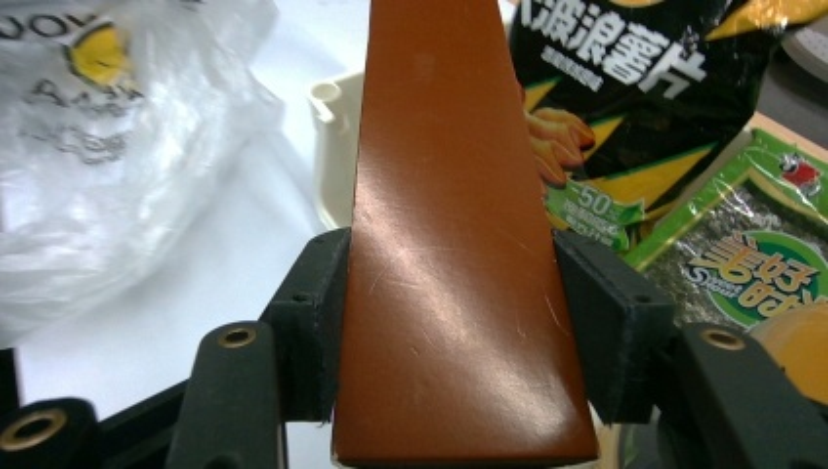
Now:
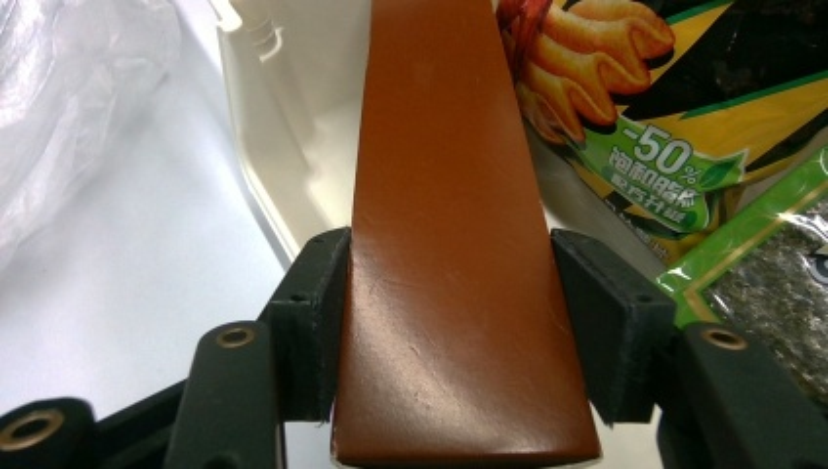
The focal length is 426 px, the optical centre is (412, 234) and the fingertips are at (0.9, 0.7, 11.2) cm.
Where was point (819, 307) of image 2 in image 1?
[691, 297]
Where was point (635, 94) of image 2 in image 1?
[575, 166]
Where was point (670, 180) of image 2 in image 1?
[601, 218]
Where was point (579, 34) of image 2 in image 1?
[540, 128]
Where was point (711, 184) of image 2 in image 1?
[626, 220]
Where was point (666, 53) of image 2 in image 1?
[591, 143]
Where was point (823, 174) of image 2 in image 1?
[691, 215]
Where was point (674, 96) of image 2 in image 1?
[598, 167]
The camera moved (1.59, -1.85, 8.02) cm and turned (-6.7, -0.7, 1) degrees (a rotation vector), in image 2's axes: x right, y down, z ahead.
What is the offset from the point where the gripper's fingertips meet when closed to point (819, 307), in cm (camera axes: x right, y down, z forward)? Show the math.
Match in image 1: (691, 297)
Lens distortion: small
Corrected for the turn = (691, 297) rotated by (6.7, 0.7, -1) degrees = (696, 242)
Shift in x = 696 - 819 = -123 px
Pixels from centre = 696 - 412 = 284 px
Depth = (focal length * move right - pixels from centre * move ahead) / shift = (426 * 1.59 - 284 * 8.02) / (-123) = (677.34 - 2277.68) / (-123) = -1600.34 / (-123) = 13.0 cm
Right of the camera = (x - centre x) * depth / focal length = (819 - 412) * 13.0 / 426 = 12.4 cm
Down from the camera = (y - centre y) * depth / focal length = (307 - 234) * 13.0 / 426 = 2.2 cm
From the fingertips = (right, down, depth) - fingertips = (12.4, 2.2, 13.0) - (0.9, 0.7, 11.2) = (11.5, 1.5, 1.8) cm
Is that point where the fingertips would close? no
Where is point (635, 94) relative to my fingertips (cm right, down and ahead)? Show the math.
Match in image 1: (575, 166)
Lens distortion: small
Corrected for the turn = (575, 166) rotated by (6.7, 0.7, -1) degrees = (584, 110)
Shift in x = 584 - 635 = -51 px
Pixels from centre = 584 - 412 = 172 px
Depth = (focal length * move right - pixels from centre * move ahead) / shift = (426 * 1.59 - 172 * 8.02) / (-51) = (677.34 - 1379.44) / (-51) = -702.1 / (-51) = 13.8 cm
Right of the camera = (x - centre x) * depth / focal length = (635 - 412) * 13.8 / 426 = 7.2 cm
Down from the camera = (y - centre y) * depth / focal length = (94 - 234) * 13.8 / 426 = -4.5 cm
From the fingertips = (right, down, depth) - fingertips = (7.2, -4.5, 13.8) - (0.9, 0.7, 11.2) = (6.3, -5.2, 2.6) cm
Is that point where the fingertips would close? no
